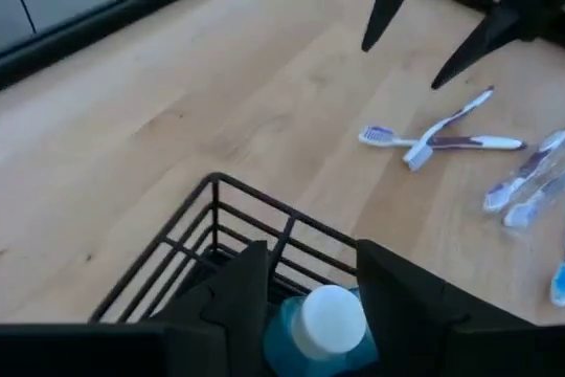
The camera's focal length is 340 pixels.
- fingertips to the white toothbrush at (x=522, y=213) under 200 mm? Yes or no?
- No
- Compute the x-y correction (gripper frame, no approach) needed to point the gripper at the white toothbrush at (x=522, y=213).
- Right 192 mm; down 56 mm
